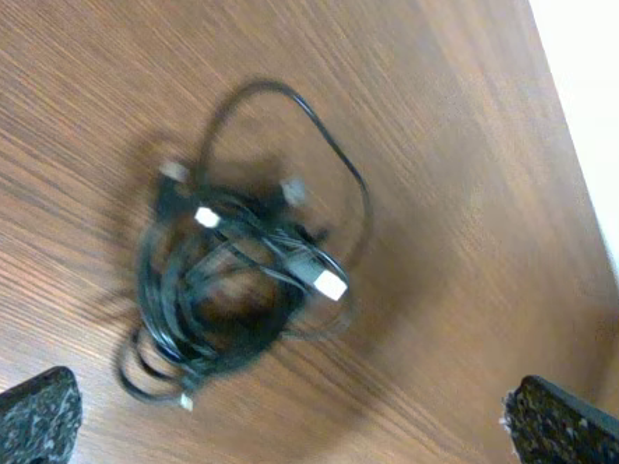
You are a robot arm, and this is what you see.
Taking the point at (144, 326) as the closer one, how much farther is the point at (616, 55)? About 232 mm
